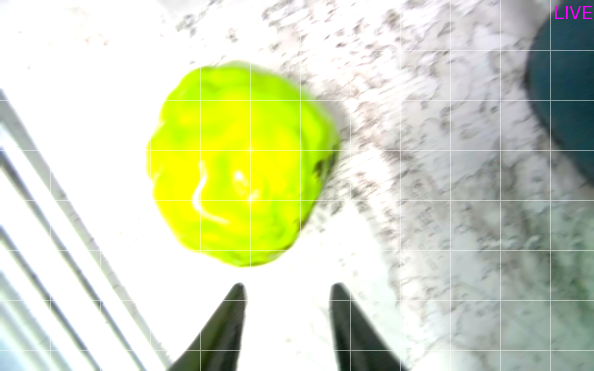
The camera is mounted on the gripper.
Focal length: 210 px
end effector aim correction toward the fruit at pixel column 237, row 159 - Left 2 centimeters, up 6 centimeters
